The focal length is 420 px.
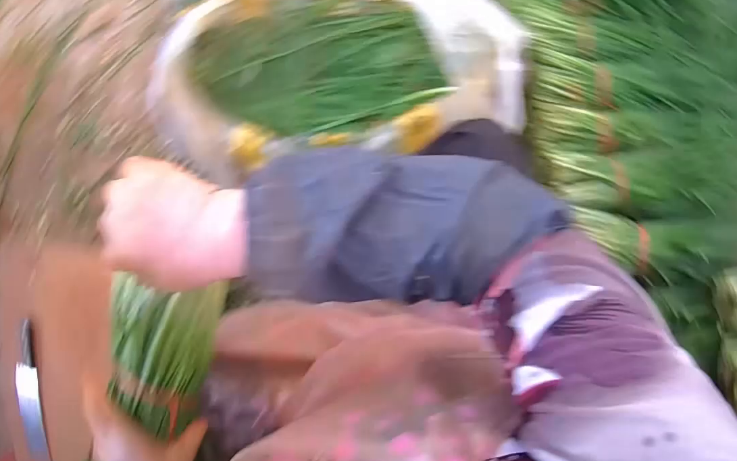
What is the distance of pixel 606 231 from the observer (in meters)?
0.555

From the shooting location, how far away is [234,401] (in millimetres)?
434

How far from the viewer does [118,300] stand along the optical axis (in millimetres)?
322

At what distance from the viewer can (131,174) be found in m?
0.252

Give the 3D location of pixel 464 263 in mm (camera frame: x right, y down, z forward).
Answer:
(57, 20, 241)

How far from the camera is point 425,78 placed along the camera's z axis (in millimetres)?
617

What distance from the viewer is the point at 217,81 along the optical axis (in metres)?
0.649

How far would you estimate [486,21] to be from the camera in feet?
1.609

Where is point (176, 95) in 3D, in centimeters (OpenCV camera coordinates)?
(-32.8, -21.7, 61.9)

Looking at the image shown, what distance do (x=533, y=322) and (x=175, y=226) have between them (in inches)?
8.36

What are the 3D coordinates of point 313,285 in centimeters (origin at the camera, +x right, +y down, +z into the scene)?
(-3.2, 3.2, 23.9)

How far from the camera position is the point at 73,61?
2.834 ft

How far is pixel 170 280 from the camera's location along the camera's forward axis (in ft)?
0.813

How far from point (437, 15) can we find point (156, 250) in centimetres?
46.8
